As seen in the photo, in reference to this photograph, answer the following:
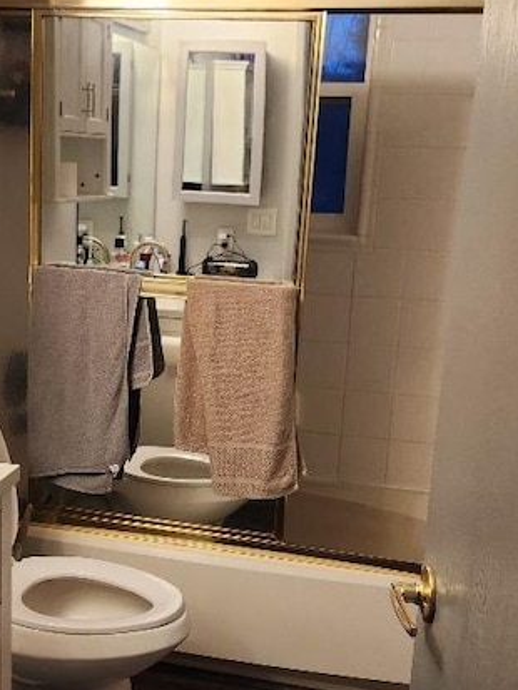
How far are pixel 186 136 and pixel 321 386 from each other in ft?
3.56

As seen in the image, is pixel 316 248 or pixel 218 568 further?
pixel 316 248

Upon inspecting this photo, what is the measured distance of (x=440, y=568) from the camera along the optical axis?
105 centimetres

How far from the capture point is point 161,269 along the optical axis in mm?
2548

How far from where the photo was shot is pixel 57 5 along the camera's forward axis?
2374 mm

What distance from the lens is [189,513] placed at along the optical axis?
8.68 ft

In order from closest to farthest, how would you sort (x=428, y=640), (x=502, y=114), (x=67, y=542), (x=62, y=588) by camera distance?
(x=502, y=114) → (x=428, y=640) → (x=62, y=588) → (x=67, y=542)

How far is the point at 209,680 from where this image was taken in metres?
2.56

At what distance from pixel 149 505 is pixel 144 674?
47cm

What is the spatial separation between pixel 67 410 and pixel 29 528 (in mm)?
373

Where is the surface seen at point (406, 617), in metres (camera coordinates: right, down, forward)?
(0.17, 0.33, 1.13)

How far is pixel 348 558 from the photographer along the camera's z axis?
2.52m

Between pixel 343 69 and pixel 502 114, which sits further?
pixel 343 69

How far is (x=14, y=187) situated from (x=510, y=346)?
214 cm

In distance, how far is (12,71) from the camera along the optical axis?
8.52 ft

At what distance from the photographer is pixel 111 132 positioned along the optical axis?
2.57m

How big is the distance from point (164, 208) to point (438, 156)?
39.2 inches

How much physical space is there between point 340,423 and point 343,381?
149mm

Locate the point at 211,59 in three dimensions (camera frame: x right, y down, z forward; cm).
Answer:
(-13, -74, 244)

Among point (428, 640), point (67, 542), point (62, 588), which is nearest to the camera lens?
point (428, 640)

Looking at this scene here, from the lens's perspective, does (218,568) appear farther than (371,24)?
No

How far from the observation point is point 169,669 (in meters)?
2.61

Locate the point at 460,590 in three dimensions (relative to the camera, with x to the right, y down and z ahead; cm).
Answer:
(20, 24, 94)
